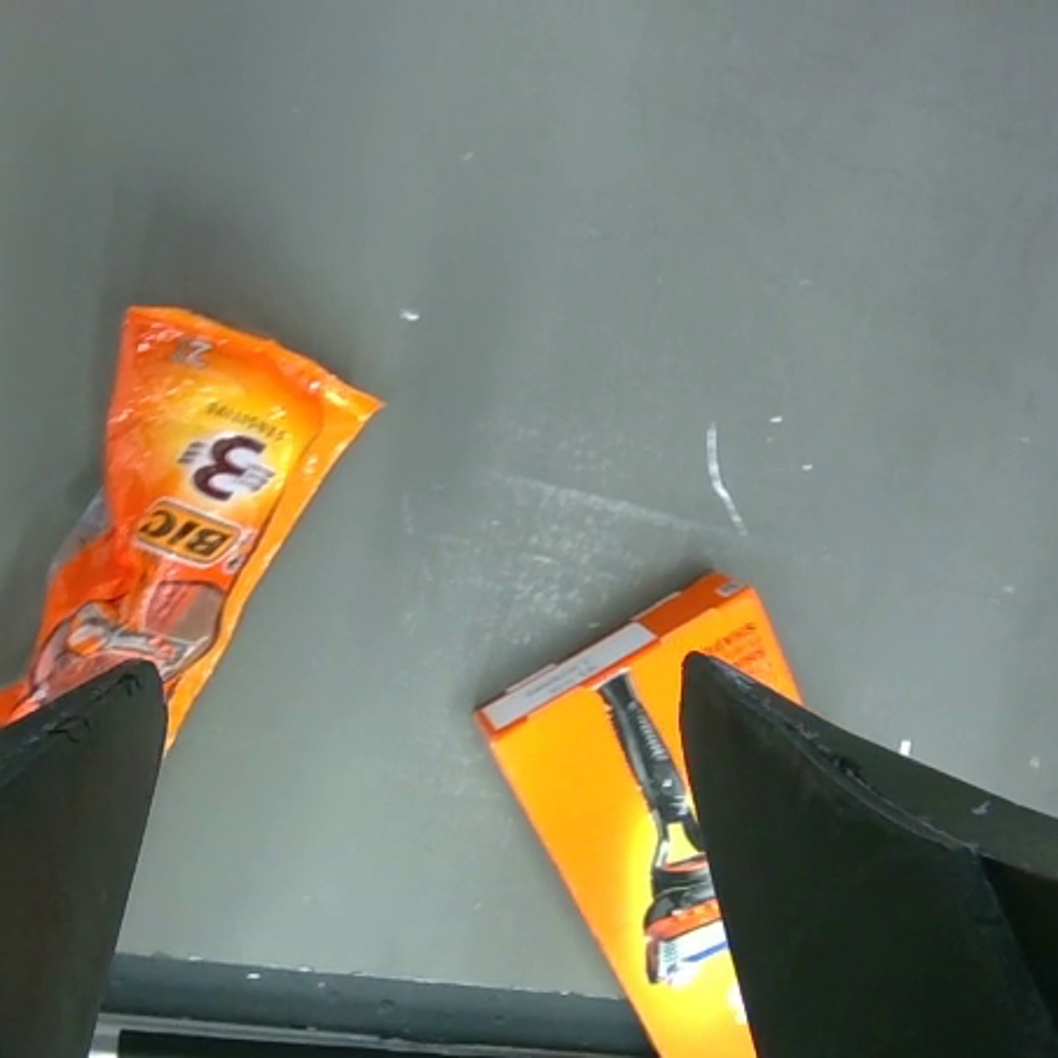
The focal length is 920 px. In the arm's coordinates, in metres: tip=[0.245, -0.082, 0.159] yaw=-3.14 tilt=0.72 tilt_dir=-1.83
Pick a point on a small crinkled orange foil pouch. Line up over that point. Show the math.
Small crinkled orange foil pouch: at (230, 427)
Spot straight below the gripper: (321, 543)
Offset right in the picture ≈ -0.027 m
Offset up in the picture ≈ 0.037 m
Picture right, in the arm's axes = (cos(yaw), sin(yaw)) = (cos(-3.14), sin(-3.14)) = (-1.000, -0.002)
Picture up, in the arm's axes = (-sin(yaw), cos(yaw)) = (0.002, -1.000)
Move = offset right * picture right + offset up * picture up = -0.027 * (-1.000, -0.002) + 0.037 * (0.002, -1.000) = (0.027, -0.037) m
Target = tip + move = (0.245, -0.082) + (0.027, -0.037) = (0.272, -0.119) m
Distance to move = sqrt(0.027^2 + (-0.037)^2) = 0.046 m
Already lined up (within 0.02 m)? 0.046 >= 0.02, so no
